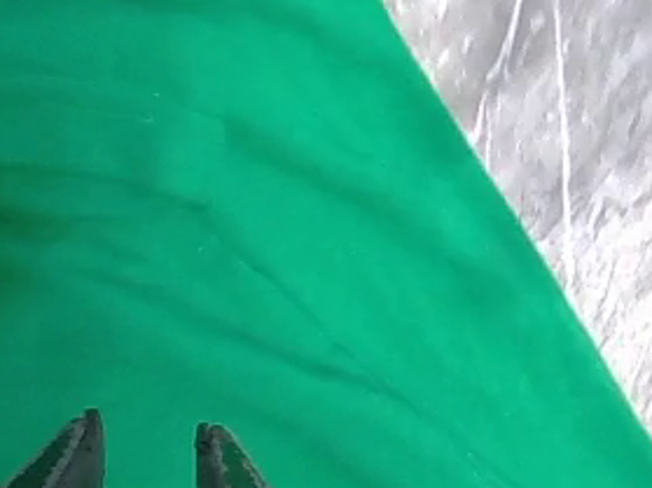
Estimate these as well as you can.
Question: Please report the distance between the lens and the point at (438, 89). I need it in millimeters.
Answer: 315 millimeters

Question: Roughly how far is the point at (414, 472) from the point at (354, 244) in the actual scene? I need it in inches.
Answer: 3.1 inches

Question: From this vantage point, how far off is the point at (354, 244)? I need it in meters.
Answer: 0.288 meters

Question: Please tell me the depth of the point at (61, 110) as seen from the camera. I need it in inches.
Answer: 8.3 inches

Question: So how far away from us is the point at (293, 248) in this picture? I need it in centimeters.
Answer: 27.0 centimeters

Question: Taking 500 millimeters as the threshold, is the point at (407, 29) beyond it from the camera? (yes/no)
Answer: No

